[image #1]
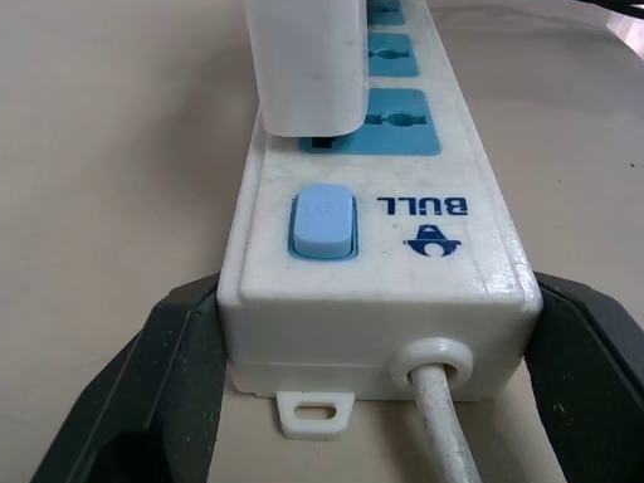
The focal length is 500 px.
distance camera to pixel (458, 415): 4 in
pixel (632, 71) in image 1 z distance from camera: 9 in
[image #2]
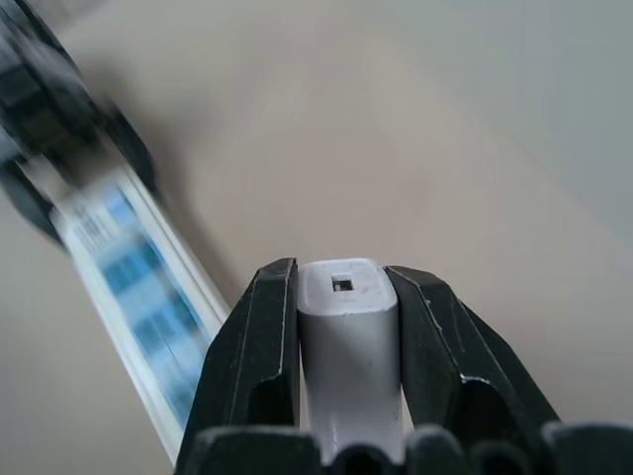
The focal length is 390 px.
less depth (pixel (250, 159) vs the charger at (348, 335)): the charger at (348, 335)
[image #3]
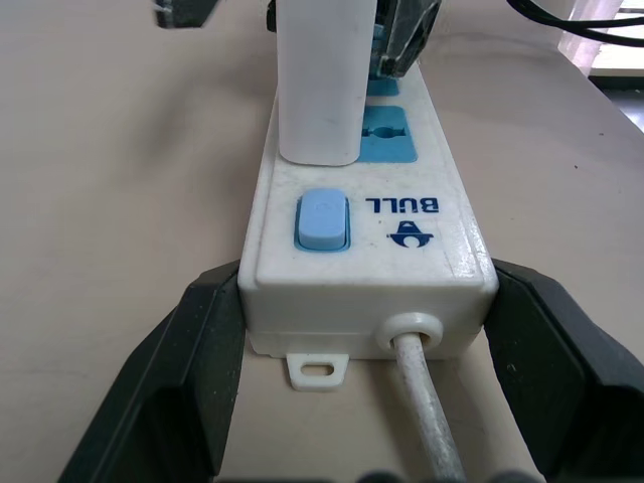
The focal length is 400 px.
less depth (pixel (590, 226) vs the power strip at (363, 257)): the power strip at (363, 257)
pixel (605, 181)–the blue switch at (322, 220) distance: 5 in
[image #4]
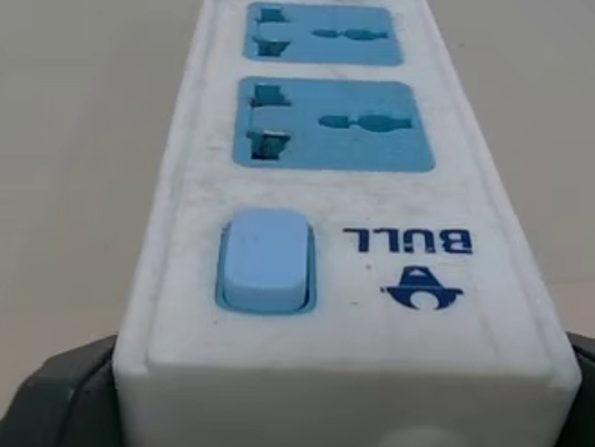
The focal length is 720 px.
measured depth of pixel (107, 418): 3 in
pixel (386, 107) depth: 5 in
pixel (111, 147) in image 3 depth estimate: 7 in
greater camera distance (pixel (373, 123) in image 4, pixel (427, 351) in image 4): pixel (373, 123) in image 4
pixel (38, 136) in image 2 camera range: 9 in
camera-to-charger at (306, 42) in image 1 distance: 4 in
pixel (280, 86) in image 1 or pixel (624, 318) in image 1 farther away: pixel (280, 86) in image 1
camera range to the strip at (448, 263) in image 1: 4 in
